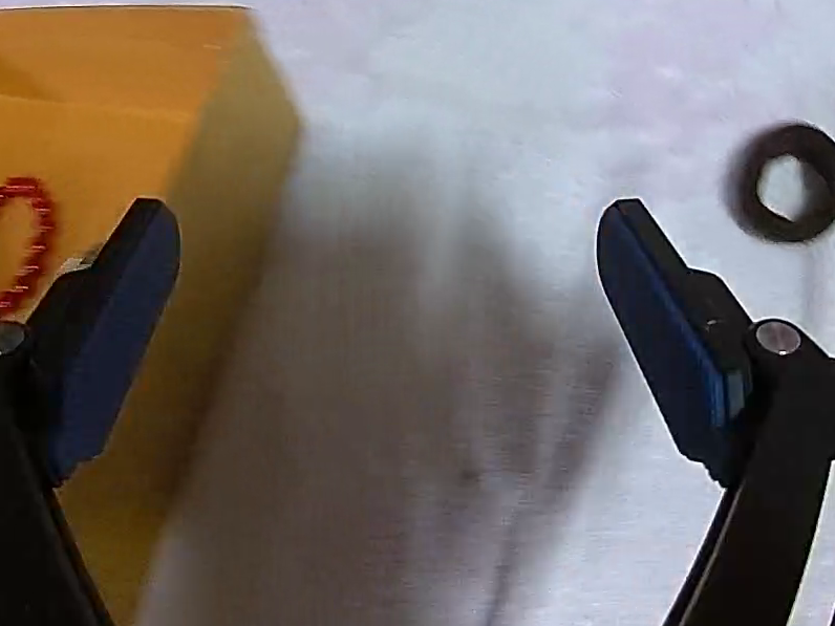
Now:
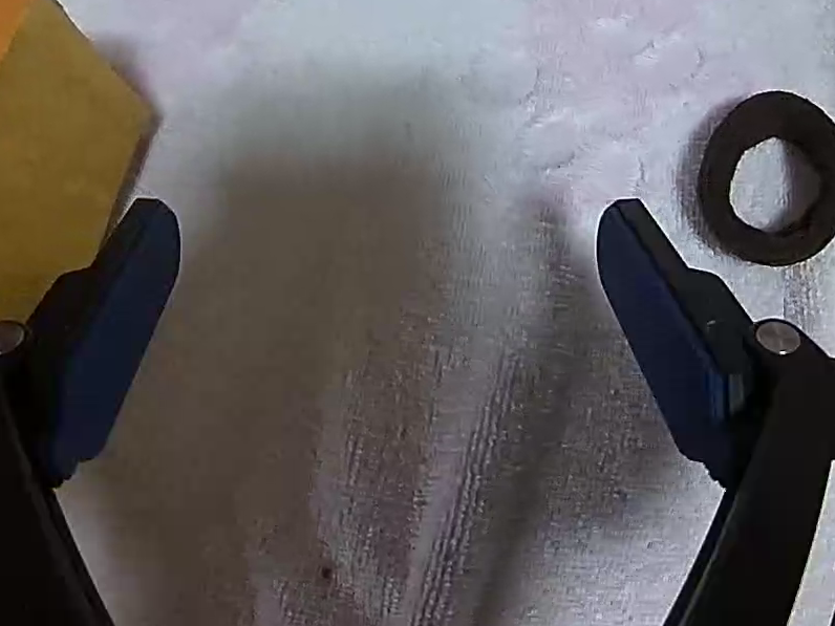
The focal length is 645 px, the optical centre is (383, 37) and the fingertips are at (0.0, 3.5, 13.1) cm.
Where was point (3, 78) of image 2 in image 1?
[218, 87]
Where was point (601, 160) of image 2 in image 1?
[662, 169]
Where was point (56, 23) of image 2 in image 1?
[258, 44]
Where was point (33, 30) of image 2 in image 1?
[244, 48]
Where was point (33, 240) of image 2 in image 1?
[217, 228]
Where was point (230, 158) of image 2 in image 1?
[368, 163]
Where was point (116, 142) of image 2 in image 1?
[280, 148]
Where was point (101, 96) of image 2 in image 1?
[277, 108]
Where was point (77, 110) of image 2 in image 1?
[264, 117]
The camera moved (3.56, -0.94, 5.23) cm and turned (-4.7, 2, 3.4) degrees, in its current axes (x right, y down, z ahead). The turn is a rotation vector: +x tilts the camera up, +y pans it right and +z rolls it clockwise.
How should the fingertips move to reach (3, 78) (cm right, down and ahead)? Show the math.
Match in image 1: (218, 87)
Lens distortion: too large to triangulate
Estimated depth: about 13.9 cm
Right of the camera: about -9.4 cm
Down from the camera: about 1.0 cm
From the fingertips = (right, down, depth) - fingertips = (-9.4, 1.0, 13.9) - (0.0, 3.5, 13.1) = (-9.4, -2.5, 0.8) cm
Between the fingers? no
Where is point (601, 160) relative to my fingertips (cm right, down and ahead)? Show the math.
Match in image 1: (662, 169)
Lens distortion: too large to triangulate
Estimated depth: about 16.3 cm
Right of the camera: about 5.8 cm
Down from the camera: about 3.3 cm
From the fingertips = (right, down, depth) - fingertips = (5.8, 3.3, 16.3) - (0.0, 3.5, 13.1) = (5.8, -0.2, 3.2) cm
Between the fingers? no
